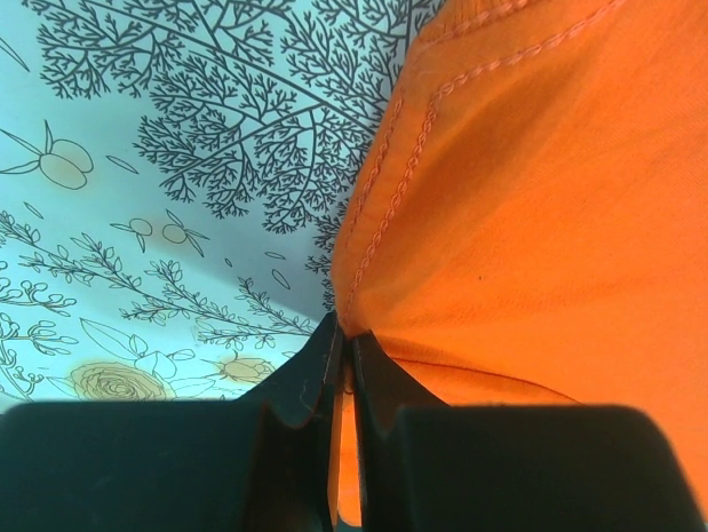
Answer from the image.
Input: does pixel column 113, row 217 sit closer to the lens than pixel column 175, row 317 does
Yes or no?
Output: Yes
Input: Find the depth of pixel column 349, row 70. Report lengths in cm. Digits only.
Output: 9.4
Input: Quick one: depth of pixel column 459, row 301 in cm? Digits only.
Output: 13.8
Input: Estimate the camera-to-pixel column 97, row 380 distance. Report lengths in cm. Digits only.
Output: 17.6
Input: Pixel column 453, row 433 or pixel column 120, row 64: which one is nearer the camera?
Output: pixel column 453, row 433
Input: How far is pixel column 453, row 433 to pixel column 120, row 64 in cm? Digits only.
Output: 10.0
